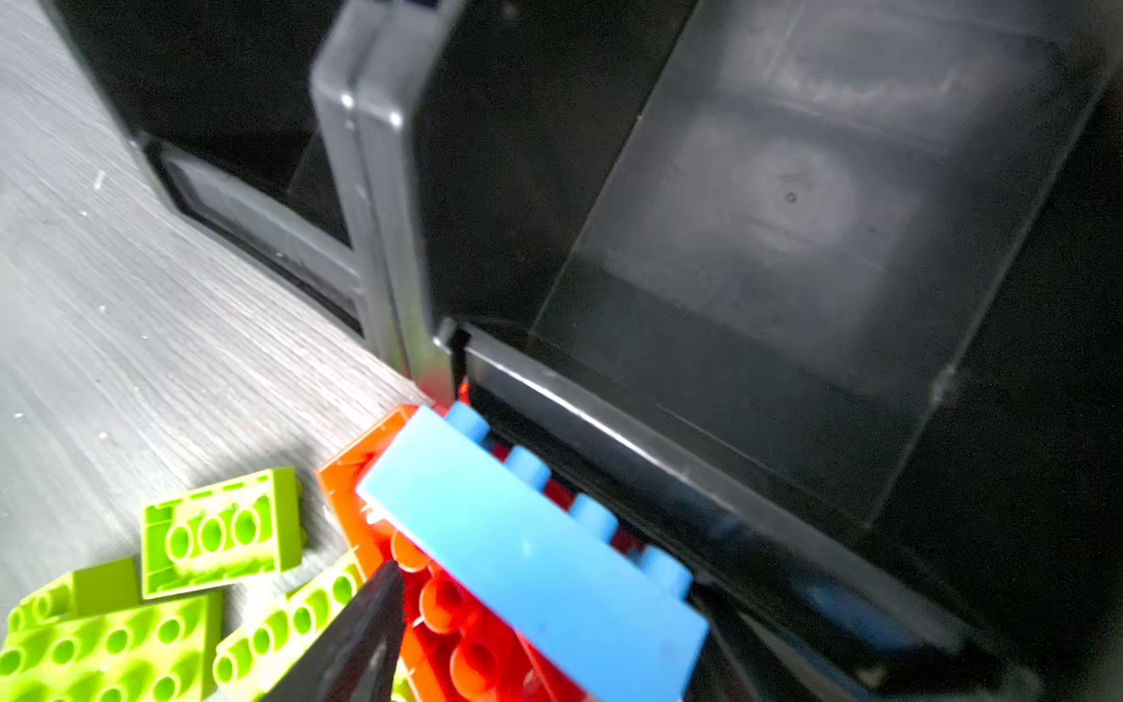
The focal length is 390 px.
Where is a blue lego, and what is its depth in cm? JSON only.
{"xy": [598, 610], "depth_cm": 6.6}
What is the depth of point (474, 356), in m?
0.082
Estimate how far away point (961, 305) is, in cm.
9.1
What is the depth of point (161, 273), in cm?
18.2
